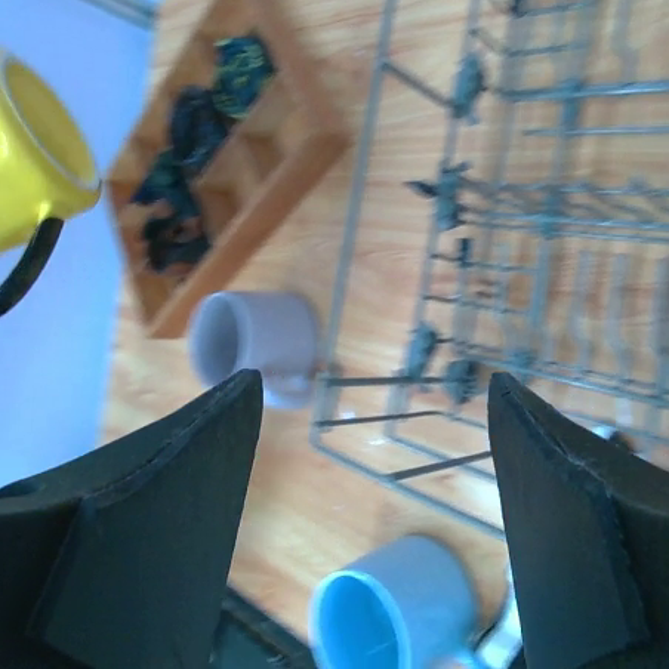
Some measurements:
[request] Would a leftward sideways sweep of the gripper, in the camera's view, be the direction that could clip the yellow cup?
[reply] Yes
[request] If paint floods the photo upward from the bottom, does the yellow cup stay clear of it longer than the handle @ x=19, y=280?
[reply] Yes
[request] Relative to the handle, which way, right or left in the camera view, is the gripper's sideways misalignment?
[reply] Right
